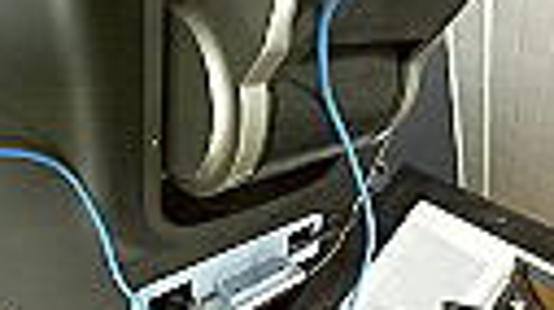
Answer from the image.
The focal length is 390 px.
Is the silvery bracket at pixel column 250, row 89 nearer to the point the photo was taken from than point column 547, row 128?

Yes

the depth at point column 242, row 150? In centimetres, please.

21 centimetres

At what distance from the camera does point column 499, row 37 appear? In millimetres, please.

1110 millimetres

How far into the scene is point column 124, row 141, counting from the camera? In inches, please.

9 inches

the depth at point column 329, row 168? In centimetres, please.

38 centimetres

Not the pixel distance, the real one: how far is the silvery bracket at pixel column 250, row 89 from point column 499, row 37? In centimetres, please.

113 centimetres

